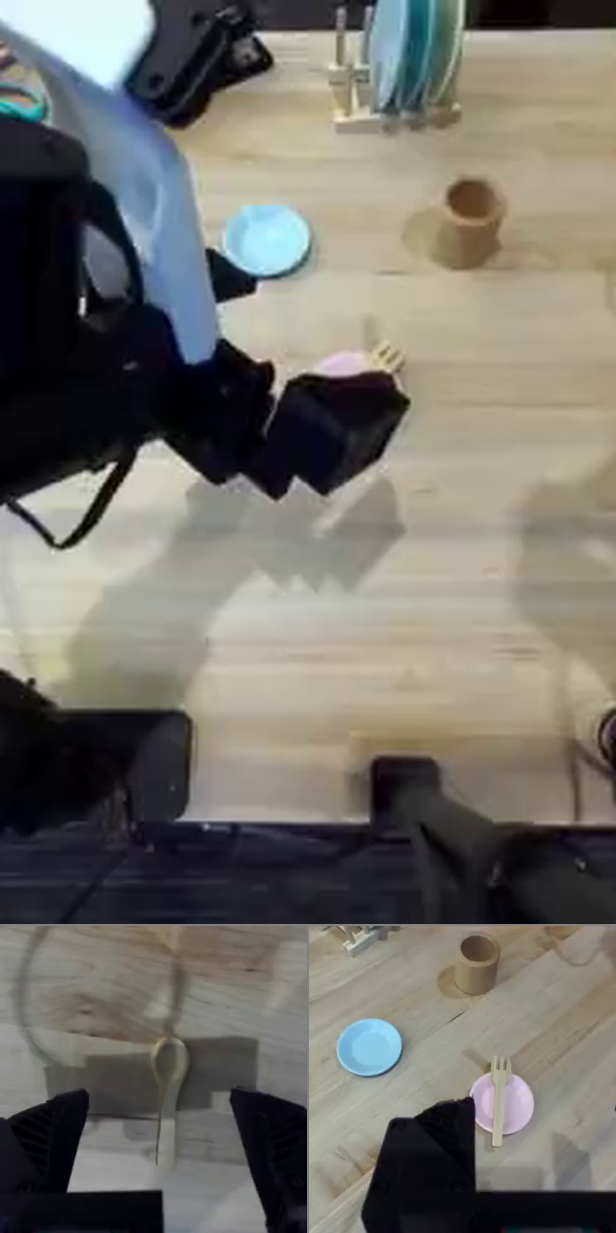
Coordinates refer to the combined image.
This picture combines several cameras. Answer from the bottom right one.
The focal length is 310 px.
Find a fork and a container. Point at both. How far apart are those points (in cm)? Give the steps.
Fork: pixel (498, 1099), depth ≈ 37.4 cm
Container: pixel (479, 964), depth ≈ 38.6 cm
Gap in the image plane ≈ 16.9 cm
Depth gap = 38.6 − 37.4 = 1.2 cm
Total distance = √(gap in the image plane² + depth gap²) = √(16.9² + 1.2²) = 16.9 cm
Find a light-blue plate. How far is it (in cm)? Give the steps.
Pixel: (370, 1047)
Opposite edges: (335, 1047), (402, 1047)
Apparent size = 402 − 335 = 67 px
Real size ≈ 8.0 cm
Depth = focal length × real size ÷ apparent size = 310 × 8.0 ÷ 67 = 37.0 cm
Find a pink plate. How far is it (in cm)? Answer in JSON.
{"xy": [515, 1104], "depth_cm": 37.9}
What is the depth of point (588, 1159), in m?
0.368
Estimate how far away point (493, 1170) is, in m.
0.355
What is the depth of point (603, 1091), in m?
0.399
